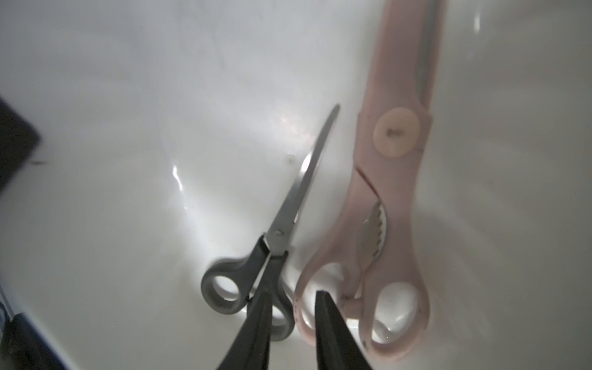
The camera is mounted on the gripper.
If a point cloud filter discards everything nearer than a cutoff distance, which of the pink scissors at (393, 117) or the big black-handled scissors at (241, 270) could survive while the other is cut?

the big black-handled scissors

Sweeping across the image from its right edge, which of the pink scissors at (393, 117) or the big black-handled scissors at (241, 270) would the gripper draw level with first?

the pink scissors

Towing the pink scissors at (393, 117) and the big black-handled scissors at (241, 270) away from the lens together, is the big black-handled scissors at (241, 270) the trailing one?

no

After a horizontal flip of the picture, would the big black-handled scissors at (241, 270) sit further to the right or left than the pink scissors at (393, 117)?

right

